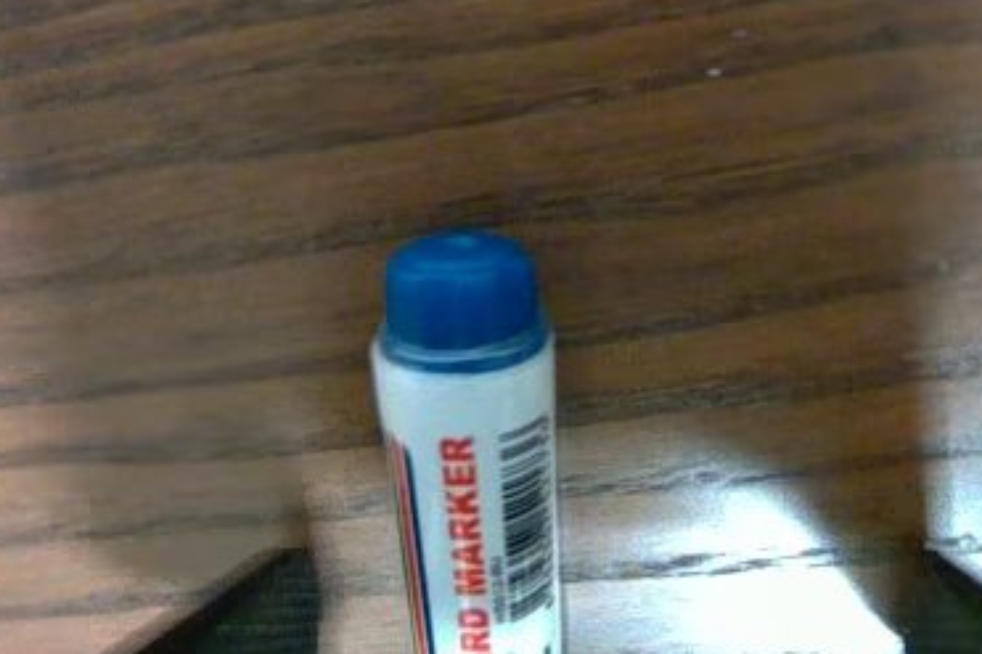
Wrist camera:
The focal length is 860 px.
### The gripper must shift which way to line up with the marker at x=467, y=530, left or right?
left

